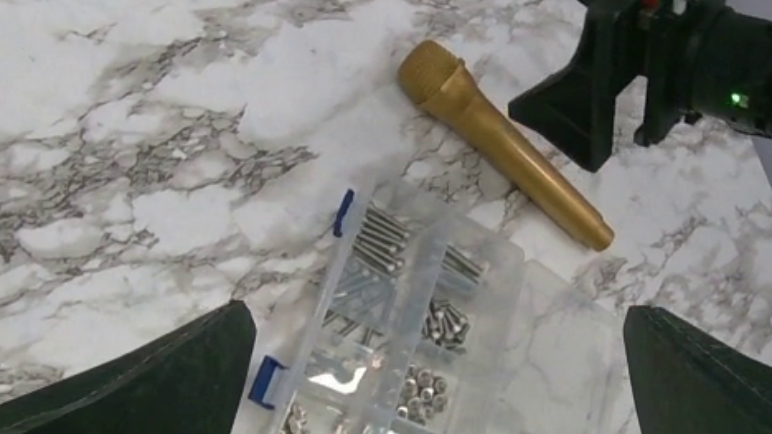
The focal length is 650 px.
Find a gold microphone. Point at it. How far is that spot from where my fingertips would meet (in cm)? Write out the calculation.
Where the fingertips would meet: pixel (441, 323), depth ≈ 14.9 cm
Gold microphone: pixel (437, 81), depth ≈ 48.2 cm
Forward = object depth - fingertip depth = 48.2 - 14.9 = 33.3 cm
Right of the fingertips ≈ -1.7 cm
Down from the fingertips ≈ -13.8 cm
Distance = √(forward² + right² + down²) = √(33.3² + (-1.7)² + (-13.8)²) = 36.1 cm
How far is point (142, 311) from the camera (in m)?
0.371
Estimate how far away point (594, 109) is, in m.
0.356
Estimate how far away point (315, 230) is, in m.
0.444
